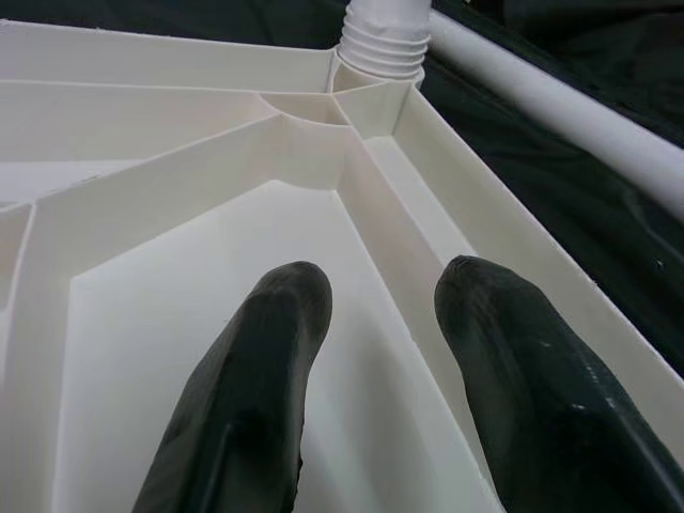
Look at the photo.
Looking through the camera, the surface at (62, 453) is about 4.4 inches away.
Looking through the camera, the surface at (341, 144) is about 8.0 inches away.
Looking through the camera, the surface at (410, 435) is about 5.1 inches away.
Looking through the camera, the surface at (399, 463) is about 4.9 inches away.
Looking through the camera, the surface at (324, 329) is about 3.8 inches away.
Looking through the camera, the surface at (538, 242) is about 6.6 inches away.
